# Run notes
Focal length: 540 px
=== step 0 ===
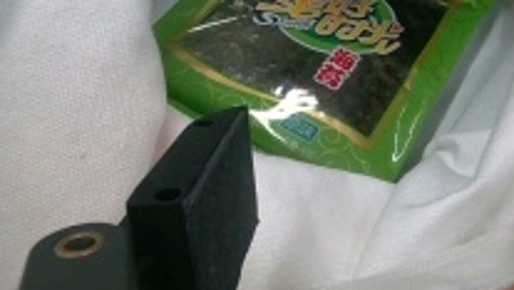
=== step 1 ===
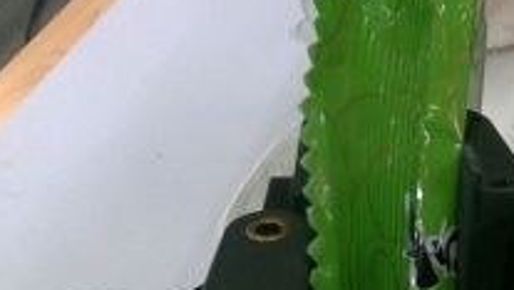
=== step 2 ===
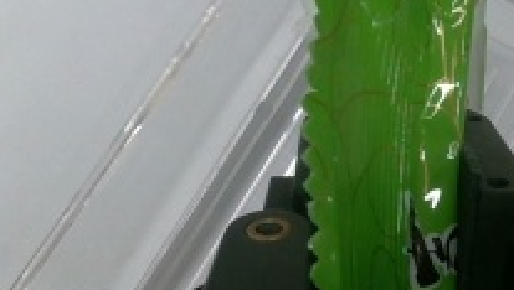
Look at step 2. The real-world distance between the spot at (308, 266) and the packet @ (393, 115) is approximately 2.8 cm.
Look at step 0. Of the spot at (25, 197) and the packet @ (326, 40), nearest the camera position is the spot at (25, 197).
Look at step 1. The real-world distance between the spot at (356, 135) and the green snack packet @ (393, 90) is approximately 1.0 cm.
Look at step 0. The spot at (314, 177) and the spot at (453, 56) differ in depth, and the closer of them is the spot at (314, 177).
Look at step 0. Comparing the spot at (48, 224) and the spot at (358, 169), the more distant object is the spot at (358, 169).
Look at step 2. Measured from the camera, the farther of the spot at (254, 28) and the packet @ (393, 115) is the spot at (254, 28).
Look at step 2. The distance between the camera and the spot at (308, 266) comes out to 7.2 cm.
